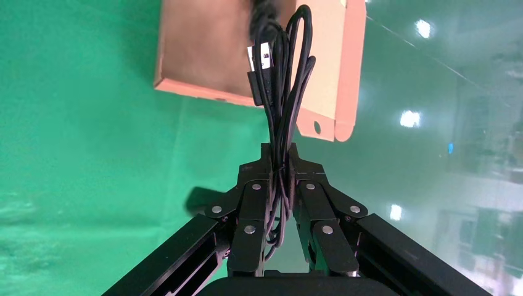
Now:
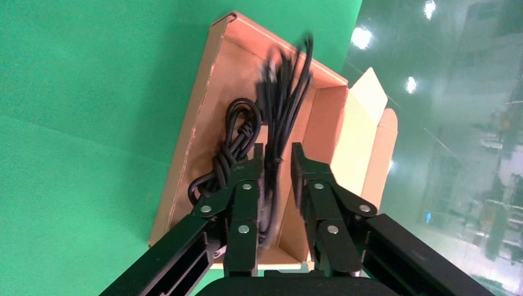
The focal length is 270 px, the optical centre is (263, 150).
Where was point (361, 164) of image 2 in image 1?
[333, 48]
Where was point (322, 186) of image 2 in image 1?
on the gripper
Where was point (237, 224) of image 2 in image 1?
on the gripper
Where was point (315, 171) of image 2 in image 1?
on the gripper
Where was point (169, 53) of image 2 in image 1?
out of view
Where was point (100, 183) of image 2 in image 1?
[114, 44]
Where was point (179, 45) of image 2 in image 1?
out of view
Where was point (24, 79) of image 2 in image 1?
out of view
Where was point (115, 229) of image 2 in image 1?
[130, 79]
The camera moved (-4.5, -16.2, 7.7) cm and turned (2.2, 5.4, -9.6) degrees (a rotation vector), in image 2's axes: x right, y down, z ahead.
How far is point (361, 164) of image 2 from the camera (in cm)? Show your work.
In image 1: (333, 48)
Lens distortion: small
With the camera's turn undone = (333, 48) rotated by (-2.2, -5.4, 9.6) degrees = (320, 72)
Disparity in y = 72 - 164 = -92 px
Pixels from centre = 72 - 150 = -78 px
Depth = (focal length * move down - pixels from centre * move ahead) / disparity = (270 * (-16.2) - (-78) * 7.7) / (-92) = (-4374 - (-600.6)) / (-92) = -3773.4 / (-92) = 41.0 cm
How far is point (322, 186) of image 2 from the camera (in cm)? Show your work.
In image 1: it moves with the camera, so can't triangulate
Depth ≈ 11.0 cm
